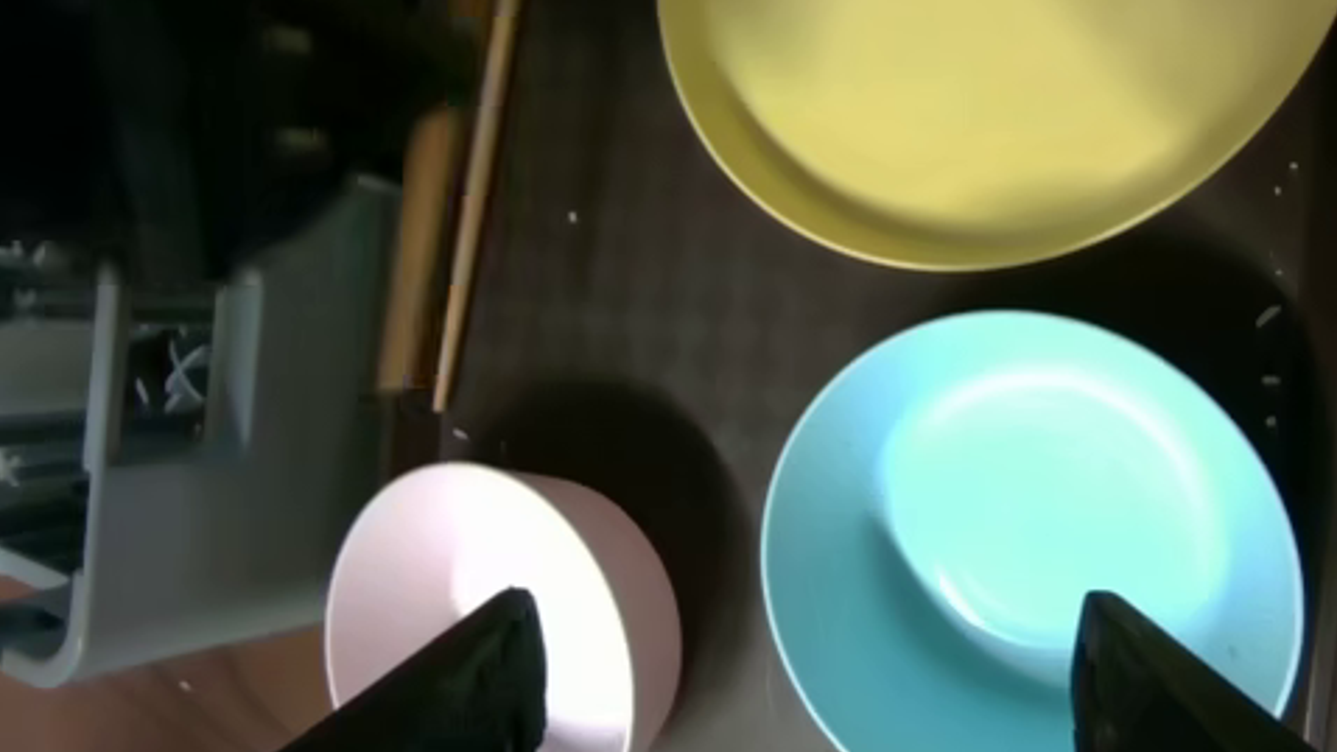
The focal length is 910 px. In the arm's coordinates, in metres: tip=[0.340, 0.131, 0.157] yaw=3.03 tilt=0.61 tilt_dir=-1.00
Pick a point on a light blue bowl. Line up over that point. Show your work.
Light blue bowl: at (1013, 471)
Spot straight below the gripper: (1044, 489)
Gap right in the image ≈ -0.009 m
Gap up in the image ≈ 0.004 m
Image right, in the arm's axes = (cos(yaw), sin(yaw)) = (cos(3.03), sin(3.03)) = (-0.994, 0.111)
Image up, in the arm's axes = (-sin(yaw), cos(yaw)) = (-0.111, -0.994)
Move = gap right * image right + gap up * image up = -0.009 * (-0.994, 0.111) + 0.004 * (-0.111, -0.994) = (0.009, -0.005) m
Goal = tip + move = (0.340, 0.131) + (0.009, -0.005) = (0.349, 0.126) m
Length of the move = sqrt(0.009^2 + (-0.005)^2) = 0.010 m
Lined up before the move (within 0.02 m)? 0.010 < 0.02, so yes
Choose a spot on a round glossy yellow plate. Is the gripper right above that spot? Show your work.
Round glossy yellow plate: at (994, 23)
Spot straight below the gripper: (1044, 489)
Gap right in the image ≈ -0.013 m
Gap up in the image ≈ 0.126 m
Image right, in the arm's axes = (cos(yaw), sin(yaw)) = (cos(3.03), sin(3.03)) = (-0.994, 0.111)
Image up, in the arm's axes = (-sin(yaw), cos(yaw)) = (-0.111, -0.994)
Move = gap right * image right + gap up * image up = -0.013 * (-0.994, 0.111) + 0.126 * (-0.111, -0.994) = (-0.001, -0.127) m
Goal = tip + move = (0.340, 0.131) + (-0.001, -0.127) = (0.339, 0.004) m
Length of the move = sqrt((-0.001)^2 + (-0.127)^2) = 0.127 m
Lined up (within 0.02 m)? 0.127 >= 0.02, so no
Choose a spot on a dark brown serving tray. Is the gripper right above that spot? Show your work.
Dark brown serving tray: at (672, 322)
Spot straight below the gripper: (1044, 489)
Gap right in the image ≈ -0.117 m
Gap up in the image ≈ 0.045 m
Image right, in the arm's axes = (cos(yaw), sin(yaw)) = (cos(3.03), sin(3.03)) = (-0.994, 0.111)
Image up, in the arm's axes = (-sin(yaw), cos(yaw)) = (-0.111, -0.994)
Move = gap right * image right + gap up * image up = -0.117 * (-0.994, 0.111) + 0.045 * (-0.111, -0.994) = (0.111, -0.058) m
Goal = tip + move = (0.340, 0.131) + (0.111, -0.058) = (0.451, 0.073) m
Length of the move = sqrt(0.111^2 + (-0.058)^2) = 0.125 m
Lined up (within 0.02 m)? 0.125 >= 0.02, so no
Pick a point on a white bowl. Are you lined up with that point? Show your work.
White bowl: at (465, 532)
Spot straight below the gripper: (1044, 489)
Gap right in the image ≈ -0.185 m
Gap up in the image ≈ -0.025 m
Image right, in the arm's axes = (cos(yaw), sin(yaw)) = (cos(3.03), sin(3.03)) = (-0.994, 0.111)
Image up, in the arm's axes = (-sin(yaw), cos(yaw)) = (-0.111, -0.994)
Move = gap right * image right + gap up * image up = -0.185 * (-0.994, 0.111) + (-0.025) * (-0.111, -0.994) = (0.187, 0.004) m
Goal = tip + move = (0.340, 0.131) + (0.187, 0.004) = (0.527, 0.135) m
Length of the move = sqrt(0.187^2 + 0.004^2) = 0.187 m
Lined up (within 0.02 m)? 0.187 >= 0.02, so no
